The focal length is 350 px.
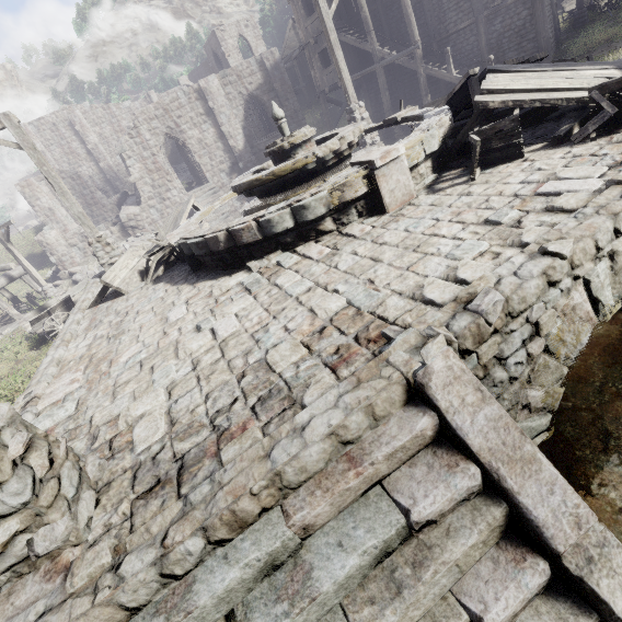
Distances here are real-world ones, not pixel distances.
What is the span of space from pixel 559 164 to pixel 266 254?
13.2ft

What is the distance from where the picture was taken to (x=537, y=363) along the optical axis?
2838 millimetres

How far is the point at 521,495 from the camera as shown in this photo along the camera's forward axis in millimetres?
2009

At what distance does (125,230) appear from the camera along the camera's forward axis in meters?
24.0

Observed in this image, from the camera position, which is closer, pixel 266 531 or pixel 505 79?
pixel 266 531

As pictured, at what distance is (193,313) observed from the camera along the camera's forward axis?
5.08m

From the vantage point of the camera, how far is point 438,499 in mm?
2022

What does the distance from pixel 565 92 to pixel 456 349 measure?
4.91 metres

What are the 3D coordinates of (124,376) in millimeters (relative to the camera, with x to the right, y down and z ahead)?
(-2277, 788, 4262)

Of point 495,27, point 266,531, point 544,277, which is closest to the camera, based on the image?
point 266,531

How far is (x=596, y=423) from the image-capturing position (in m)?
3.16

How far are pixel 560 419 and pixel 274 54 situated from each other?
29138 mm

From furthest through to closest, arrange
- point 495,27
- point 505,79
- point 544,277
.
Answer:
point 495,27 > point 505,79 > point 544,277

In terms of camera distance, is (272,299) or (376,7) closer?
(272,299)

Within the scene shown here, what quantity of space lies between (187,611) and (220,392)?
1.53 m

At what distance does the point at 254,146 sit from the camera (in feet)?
85.8

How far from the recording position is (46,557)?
228 cm

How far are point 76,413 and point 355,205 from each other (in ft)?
14.7

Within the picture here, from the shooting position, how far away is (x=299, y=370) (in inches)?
115

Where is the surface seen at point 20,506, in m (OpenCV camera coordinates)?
(-1.78, 1.19, 2.16)

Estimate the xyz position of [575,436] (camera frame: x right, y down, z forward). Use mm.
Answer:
(2321, 1099, 3141)

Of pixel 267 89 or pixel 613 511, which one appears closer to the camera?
pixel 613 511

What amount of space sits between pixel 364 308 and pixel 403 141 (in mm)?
3380
